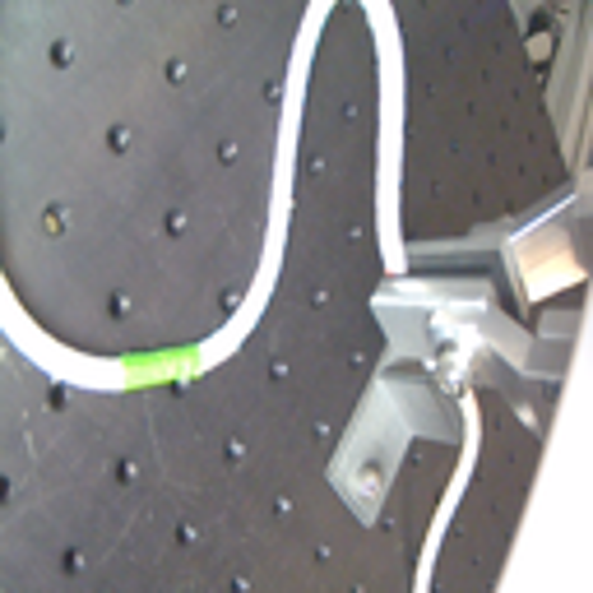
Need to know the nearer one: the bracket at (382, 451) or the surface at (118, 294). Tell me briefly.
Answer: Looks like the surface at (118, 294).
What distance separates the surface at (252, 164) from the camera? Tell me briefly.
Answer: Looks like 15.5 cm.
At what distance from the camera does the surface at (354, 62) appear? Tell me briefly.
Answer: The surface at (354, 62) sits about 18.3 cm away.
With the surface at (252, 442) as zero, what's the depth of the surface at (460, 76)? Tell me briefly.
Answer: Close to 7.5 cm.
